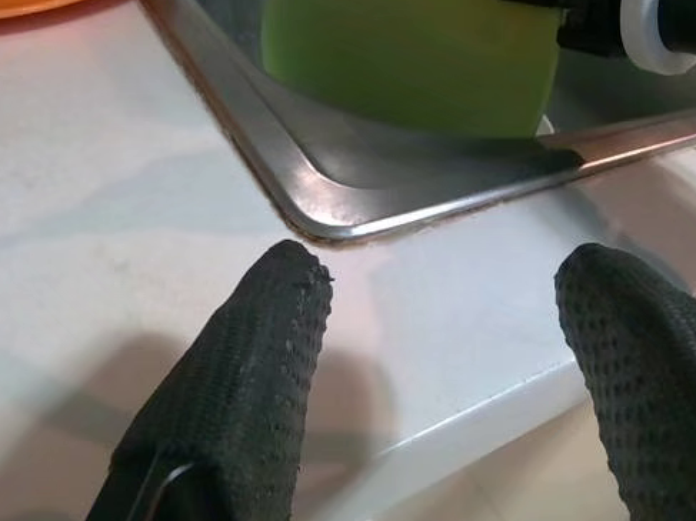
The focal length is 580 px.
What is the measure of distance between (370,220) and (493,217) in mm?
49

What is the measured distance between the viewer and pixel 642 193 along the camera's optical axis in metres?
0.23

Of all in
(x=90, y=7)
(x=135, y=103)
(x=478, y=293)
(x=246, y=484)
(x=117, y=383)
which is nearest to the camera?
(x=246, y=484)

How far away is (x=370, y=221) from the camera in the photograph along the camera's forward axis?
0.19 metres

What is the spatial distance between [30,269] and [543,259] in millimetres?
155

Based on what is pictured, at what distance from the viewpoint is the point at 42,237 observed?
6.70 inches

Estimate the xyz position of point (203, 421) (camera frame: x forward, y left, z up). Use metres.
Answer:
(0.063, 0.015, -0.017)

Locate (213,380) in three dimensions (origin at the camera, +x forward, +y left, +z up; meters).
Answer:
(0.067, 0.015, -0.014)

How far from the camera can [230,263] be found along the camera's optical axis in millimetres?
174

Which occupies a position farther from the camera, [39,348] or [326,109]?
[326,109]

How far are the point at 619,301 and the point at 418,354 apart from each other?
87mm

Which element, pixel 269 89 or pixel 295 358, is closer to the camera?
pixel 295 358

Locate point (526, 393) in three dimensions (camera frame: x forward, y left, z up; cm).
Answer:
(16.4, -5.2, -3.9)

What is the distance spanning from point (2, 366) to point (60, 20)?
21.0 centimetres

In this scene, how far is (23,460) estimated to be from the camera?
0.415 feet

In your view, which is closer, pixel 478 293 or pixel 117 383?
pixel 117 383

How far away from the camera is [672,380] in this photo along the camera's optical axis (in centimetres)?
6.4

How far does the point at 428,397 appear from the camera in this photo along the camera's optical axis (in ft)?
0.50

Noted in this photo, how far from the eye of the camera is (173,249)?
17.5cm

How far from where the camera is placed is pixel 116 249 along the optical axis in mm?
171

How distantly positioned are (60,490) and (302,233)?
3.66 inches

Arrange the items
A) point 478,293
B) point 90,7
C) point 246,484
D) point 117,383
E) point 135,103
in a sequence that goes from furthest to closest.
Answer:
point 90,7, point 135,103, point 478,293, point 117,383, point 246,484

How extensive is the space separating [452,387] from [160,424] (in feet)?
0.35
